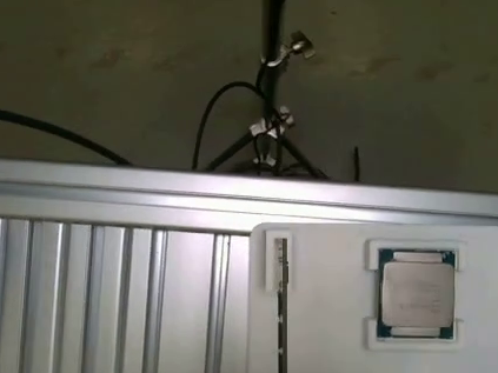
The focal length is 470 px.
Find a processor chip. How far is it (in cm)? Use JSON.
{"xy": [418, 279], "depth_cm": 27.0}
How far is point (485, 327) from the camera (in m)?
0.282
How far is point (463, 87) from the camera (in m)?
1.169
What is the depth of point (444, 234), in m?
0.283
